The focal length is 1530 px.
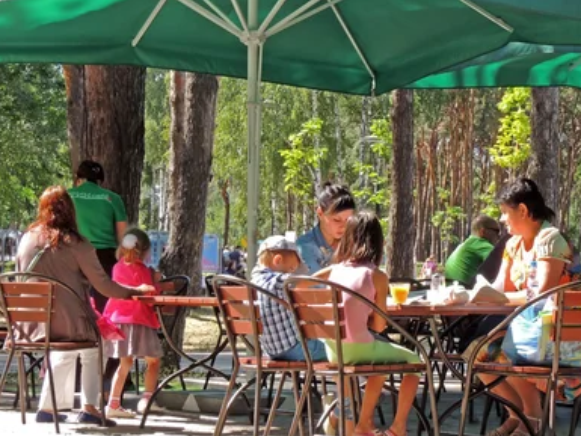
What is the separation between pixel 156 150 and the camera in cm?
5943

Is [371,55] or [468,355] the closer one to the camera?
[468,355]

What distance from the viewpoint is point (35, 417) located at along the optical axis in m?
10.1

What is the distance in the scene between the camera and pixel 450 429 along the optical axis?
32.2 ft

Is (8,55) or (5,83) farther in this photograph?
(5,83)

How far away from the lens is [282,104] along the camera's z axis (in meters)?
56.4

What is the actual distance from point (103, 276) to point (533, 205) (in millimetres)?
2774

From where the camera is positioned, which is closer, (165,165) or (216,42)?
(216,42)

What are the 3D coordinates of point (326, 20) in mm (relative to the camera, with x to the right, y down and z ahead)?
(277, -1510, 11658)

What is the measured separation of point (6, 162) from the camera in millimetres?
41963

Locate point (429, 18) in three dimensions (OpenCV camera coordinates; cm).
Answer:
(102, -146, 1116)

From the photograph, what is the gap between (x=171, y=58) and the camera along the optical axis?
38.1ft

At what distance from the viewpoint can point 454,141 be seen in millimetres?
59230

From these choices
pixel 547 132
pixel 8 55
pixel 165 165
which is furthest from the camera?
pixel 165 165

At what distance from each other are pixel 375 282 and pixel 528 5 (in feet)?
6.51

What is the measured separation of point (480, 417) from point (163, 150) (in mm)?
49771

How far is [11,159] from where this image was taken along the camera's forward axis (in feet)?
138

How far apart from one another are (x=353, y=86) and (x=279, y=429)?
3.61m

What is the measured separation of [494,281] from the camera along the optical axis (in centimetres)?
972

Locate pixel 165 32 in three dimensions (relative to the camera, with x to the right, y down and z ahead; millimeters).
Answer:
(-936, -1388, 11452)

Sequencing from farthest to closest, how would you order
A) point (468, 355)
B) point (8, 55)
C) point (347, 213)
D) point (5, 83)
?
point (5, 83)
point (8, 55)
point (347, 213)
point (468, 355)

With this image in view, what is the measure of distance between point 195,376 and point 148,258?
426cm

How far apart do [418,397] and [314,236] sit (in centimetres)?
271
